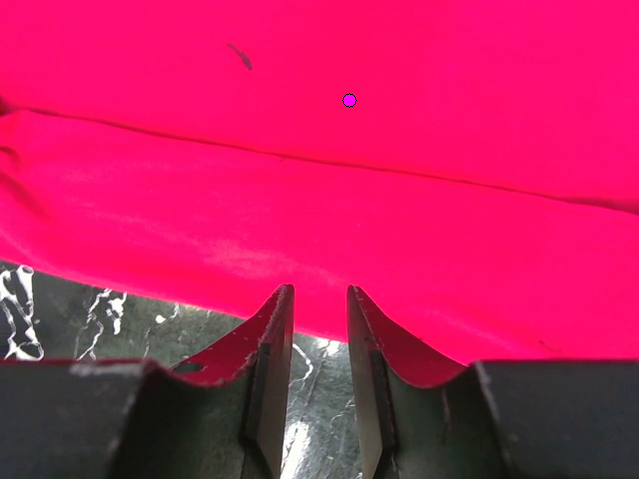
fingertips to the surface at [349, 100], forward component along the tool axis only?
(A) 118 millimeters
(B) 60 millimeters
(A) 118 millimeters

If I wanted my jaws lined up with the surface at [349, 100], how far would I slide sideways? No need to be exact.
17 millimeters to the right.

